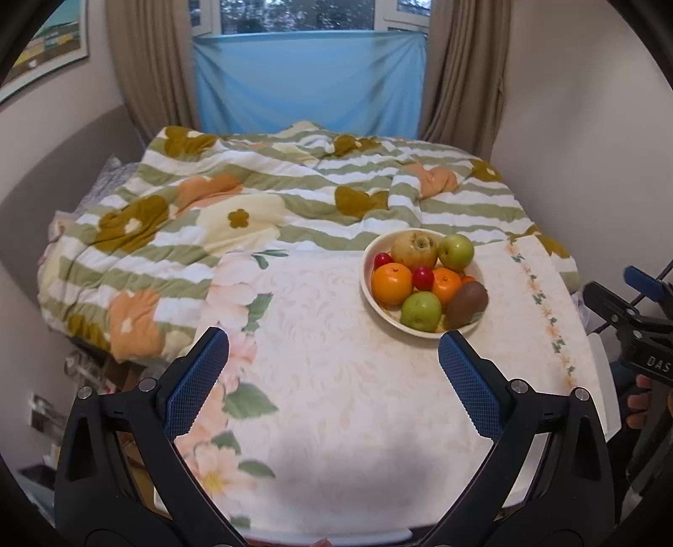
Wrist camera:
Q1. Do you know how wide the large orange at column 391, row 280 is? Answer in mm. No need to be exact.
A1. Looks like 54 millimetres.

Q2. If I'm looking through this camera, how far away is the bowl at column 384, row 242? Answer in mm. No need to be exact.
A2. That's 409 millimetres.

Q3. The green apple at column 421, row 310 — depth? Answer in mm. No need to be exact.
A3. The camera is 300 millimetres from the green apple at column 421, row 310.

